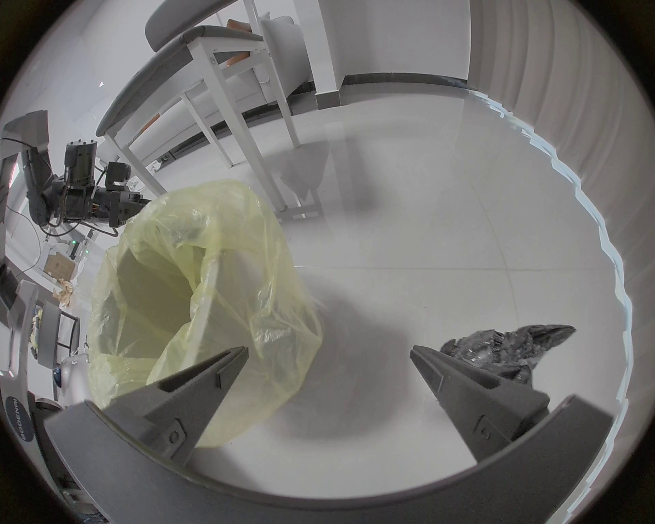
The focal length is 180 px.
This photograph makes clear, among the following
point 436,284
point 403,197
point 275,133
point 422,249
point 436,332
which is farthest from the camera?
point 275,133

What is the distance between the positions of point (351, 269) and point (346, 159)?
0.395m

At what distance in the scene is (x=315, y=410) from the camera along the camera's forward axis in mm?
235

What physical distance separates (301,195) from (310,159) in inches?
7.64

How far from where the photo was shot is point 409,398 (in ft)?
0.712

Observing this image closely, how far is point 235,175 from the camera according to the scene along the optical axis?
2.106 ft

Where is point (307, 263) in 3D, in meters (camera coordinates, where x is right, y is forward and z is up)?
(-0.042, 0.366, -0.002)

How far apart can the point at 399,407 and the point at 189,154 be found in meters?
1.899

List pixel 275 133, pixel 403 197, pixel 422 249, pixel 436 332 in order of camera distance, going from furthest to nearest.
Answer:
pixel 275 133, pixel 403 197, pixel 422 249, pixel 436 332

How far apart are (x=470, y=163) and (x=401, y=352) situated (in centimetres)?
59.5

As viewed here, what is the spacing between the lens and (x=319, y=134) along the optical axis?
0.662m

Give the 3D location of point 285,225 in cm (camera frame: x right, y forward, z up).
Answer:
(-10.6, 43.5, 9.3)

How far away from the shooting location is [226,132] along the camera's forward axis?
42.55 inches

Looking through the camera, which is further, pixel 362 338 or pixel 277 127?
pixel 277 127

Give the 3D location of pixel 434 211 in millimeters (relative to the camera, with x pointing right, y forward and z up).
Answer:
(248, 364, 119)

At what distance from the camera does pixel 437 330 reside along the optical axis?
0.255m

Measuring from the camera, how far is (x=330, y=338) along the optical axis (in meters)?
0.289

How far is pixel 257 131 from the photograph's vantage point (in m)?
0.880

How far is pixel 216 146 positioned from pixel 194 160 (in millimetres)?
597

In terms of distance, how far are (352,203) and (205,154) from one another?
3.885ft

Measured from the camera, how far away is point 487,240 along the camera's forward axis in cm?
30.3

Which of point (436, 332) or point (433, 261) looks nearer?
point (436, 332)
